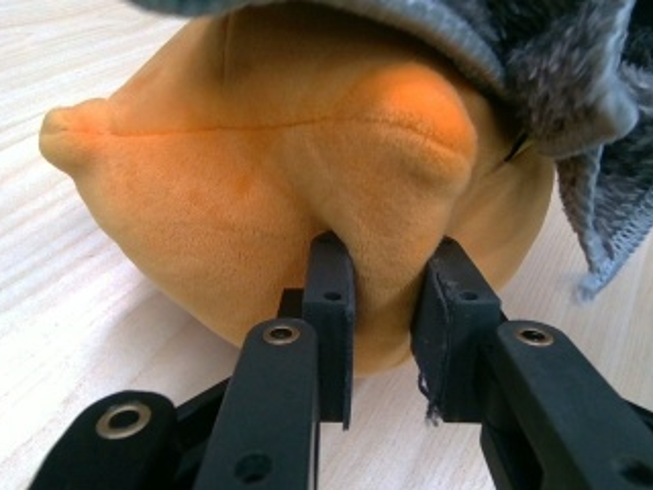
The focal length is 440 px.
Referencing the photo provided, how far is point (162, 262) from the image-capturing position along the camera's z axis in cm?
10.2

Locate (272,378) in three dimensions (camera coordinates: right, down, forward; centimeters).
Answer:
(-0.7, 1.8, 6.1)

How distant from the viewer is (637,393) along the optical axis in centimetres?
18.3

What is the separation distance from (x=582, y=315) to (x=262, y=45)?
0.624 ft

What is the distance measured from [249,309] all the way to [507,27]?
3.10 inches

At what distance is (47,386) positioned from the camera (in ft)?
0.454

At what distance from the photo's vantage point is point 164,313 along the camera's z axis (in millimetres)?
160

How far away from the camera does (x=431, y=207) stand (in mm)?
83

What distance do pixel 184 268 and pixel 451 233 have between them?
0.062 m

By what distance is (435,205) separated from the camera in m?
0.083

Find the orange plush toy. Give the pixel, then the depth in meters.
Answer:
[258,192], 0.096 meters

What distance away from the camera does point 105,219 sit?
0.103 m

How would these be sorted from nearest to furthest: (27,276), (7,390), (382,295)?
(382,295), (7,390), (27,276)

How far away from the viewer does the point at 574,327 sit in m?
0.197

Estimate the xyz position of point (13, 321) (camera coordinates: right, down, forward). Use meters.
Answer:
(-0.102, 0.025, 0.147)

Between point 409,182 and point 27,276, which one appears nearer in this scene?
point 409,182

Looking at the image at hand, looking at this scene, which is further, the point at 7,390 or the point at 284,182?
the point at 7,390

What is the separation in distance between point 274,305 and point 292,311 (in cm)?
1.7
